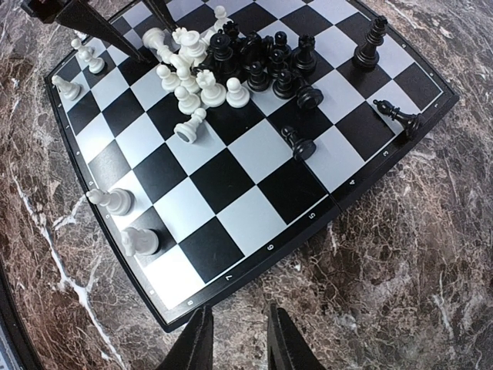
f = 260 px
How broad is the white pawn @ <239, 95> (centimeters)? About 1.4 cm
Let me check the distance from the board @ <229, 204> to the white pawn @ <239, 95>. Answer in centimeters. About 7.1 cm
